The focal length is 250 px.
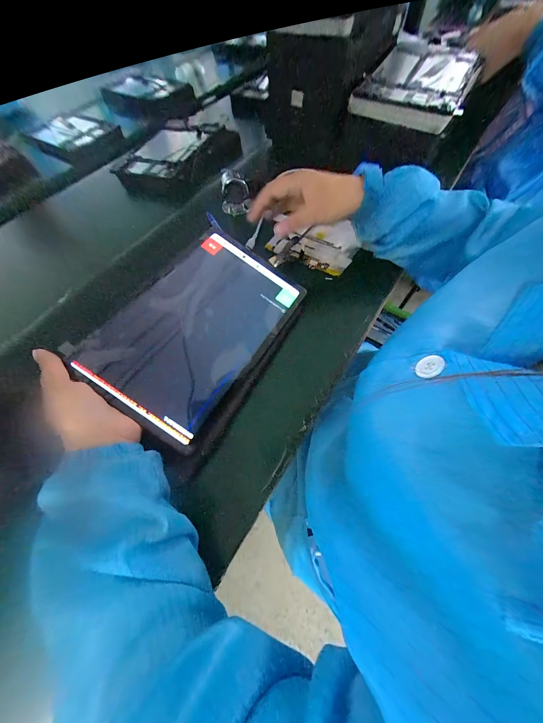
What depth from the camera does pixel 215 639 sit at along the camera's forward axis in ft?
0.499

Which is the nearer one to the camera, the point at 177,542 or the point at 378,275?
the point at 177,542

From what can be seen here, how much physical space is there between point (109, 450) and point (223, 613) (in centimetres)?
14.3

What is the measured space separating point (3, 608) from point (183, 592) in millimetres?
398

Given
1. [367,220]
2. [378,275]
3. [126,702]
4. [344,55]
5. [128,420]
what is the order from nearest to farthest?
[126,702]
[128,420]
[367,220]
[378,275]
[344,55]

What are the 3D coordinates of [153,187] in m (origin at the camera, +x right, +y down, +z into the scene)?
(-0.249, -0.366, 0.518)

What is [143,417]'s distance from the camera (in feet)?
0.770

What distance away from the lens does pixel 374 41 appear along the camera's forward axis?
412mm

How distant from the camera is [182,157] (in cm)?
50.4

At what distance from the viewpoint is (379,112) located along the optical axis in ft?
1.205

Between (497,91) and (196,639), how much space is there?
945 millimetres

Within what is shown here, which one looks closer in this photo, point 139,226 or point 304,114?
point 304,114

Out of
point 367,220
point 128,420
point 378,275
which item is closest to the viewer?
point 128,420

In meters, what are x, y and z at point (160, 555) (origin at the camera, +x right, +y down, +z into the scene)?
(-0.077, 0.136, 0.172)

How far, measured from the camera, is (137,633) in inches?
5.88

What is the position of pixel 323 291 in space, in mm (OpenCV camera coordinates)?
(70, -95, 333)

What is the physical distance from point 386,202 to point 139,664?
44.7cm

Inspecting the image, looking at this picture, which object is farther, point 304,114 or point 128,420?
point 304,114

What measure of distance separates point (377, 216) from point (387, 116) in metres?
0.208

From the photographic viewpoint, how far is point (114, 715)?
128 millimetres

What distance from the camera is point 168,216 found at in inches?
23.24

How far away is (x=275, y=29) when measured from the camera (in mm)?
224

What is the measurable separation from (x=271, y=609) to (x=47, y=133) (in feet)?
5.433
